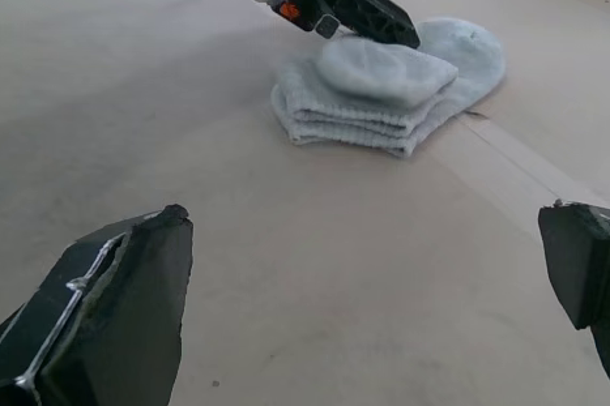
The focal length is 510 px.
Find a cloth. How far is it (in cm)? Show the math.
Pixel: (367, 94)
Opposite edges: (380, 45), (403, 156)
Span in the image = √((403 − 380)² + (156 − 45)²) = 113 px
True span ≈ 6.6 cm
Distance from the camera = focal length × true span ÷ span in the image = 510 × 6.6 ÷ 113 = 29.8 cm
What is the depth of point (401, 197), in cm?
26.1
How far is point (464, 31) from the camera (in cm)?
36.2
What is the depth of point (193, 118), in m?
0.293
